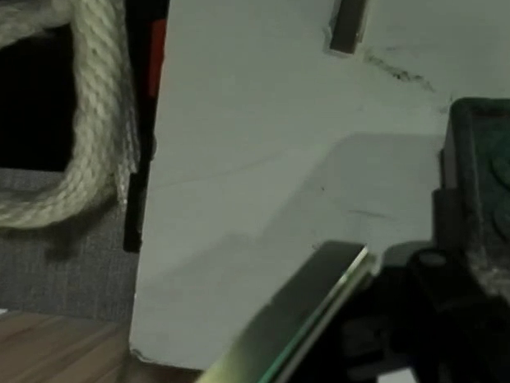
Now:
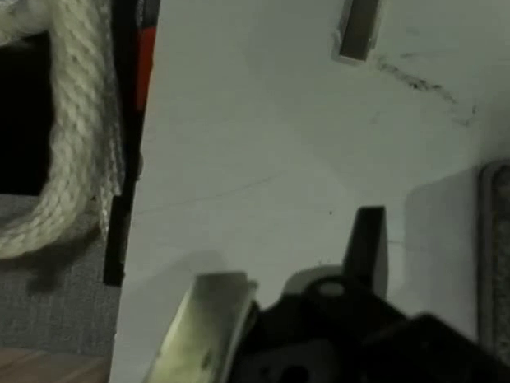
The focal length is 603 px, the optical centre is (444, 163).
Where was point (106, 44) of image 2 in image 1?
[121, 36]
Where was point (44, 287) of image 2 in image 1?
[60, 256]
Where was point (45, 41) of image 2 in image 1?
[67, 34]
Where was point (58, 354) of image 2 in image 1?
[76, 319]
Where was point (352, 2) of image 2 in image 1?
[342, 0]
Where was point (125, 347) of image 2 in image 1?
[144, 307]
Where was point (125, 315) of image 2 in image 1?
[143, 278]
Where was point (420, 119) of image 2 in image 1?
[404, 107]
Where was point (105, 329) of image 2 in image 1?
[120, 296]
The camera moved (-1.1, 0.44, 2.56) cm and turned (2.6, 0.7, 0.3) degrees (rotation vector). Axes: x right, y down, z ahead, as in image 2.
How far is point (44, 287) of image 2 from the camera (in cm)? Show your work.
Match in image 1: (60, 256)
Lens distortion: small
Corrected for the turn = (60, 256) rotated by (-2.6, -0.7, -0.3) degrees = (47, 287)
Disparity in x = 47 - 44 = 3 px, too small to triangulate
Depth by eye ≈ 117.4 cm
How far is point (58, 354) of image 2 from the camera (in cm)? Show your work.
Match in image 1: (76, 319)
Lens distortion: small
Corrected for the turn = (76, 319) rotated by (-2.6, -0.7, -0.3) degrees = (62, 352)
Disparity in x = 62 - 58 = 4 px, too small to triangulate
Depth by eye ≈ 111.2 cm
